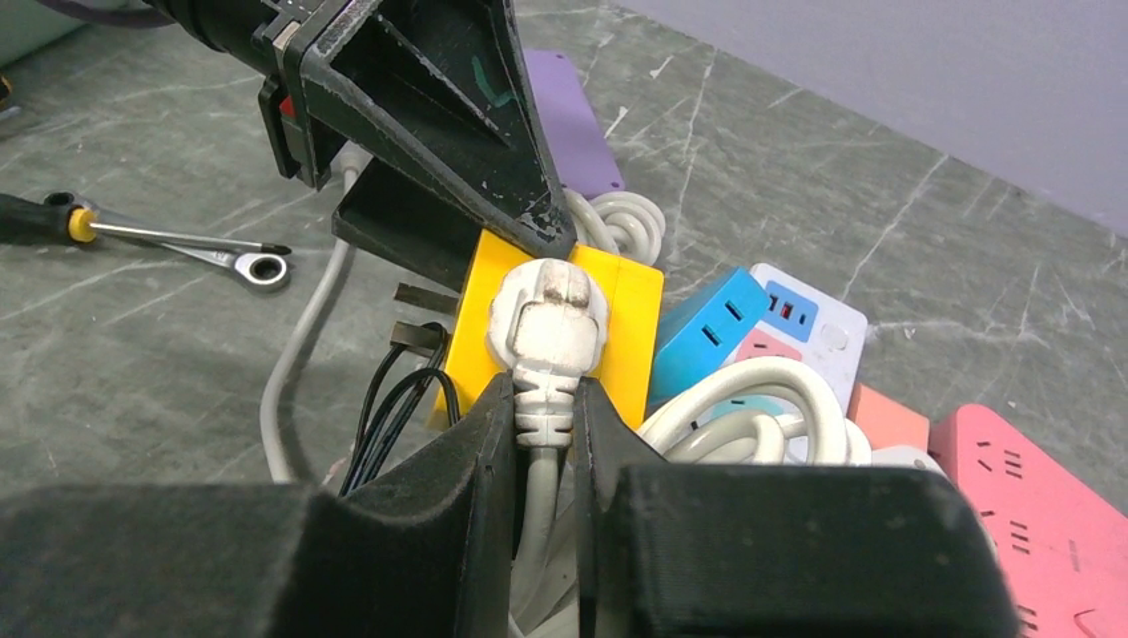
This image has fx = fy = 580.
grip width for the white plug at (546, 332): 0.026 metres
the purple block camera depth: 0.410 metres
the white plug at (546, 332) estimated length: 0.042 metres
sensor-to-wrench at (260, 269) distance: 0.320 metres
the white plug at (546, 332)-the screwdriver closer to camera: the white plug
